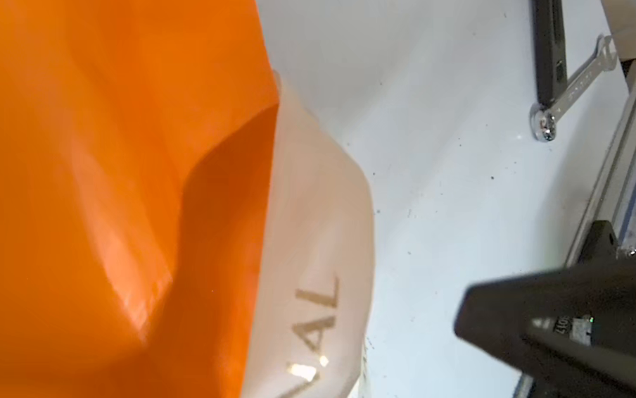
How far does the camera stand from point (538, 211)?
0.38 m

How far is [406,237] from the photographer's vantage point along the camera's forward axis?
27.2 cm

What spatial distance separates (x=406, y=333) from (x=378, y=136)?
0.10 metres

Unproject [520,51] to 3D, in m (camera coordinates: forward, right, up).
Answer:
(0.375, 0.139, 0.098)

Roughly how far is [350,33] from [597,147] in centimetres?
31.4

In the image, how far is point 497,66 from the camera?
13.86 inches

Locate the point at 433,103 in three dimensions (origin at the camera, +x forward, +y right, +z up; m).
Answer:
(0.297, 0.064, 0.052)

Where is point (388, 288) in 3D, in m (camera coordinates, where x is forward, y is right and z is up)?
(0.259, 0.034, -0.044)

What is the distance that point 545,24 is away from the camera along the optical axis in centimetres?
38.7

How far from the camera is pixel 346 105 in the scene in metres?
0.24

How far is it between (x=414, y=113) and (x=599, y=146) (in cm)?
26.6

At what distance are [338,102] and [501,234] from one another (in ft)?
0.54

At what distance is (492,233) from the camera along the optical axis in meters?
0.34

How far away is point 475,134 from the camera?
32.8 cm

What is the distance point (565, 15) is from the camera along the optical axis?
0.43 m

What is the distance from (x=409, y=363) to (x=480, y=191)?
11.9 cm

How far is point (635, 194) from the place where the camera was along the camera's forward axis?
523 mm
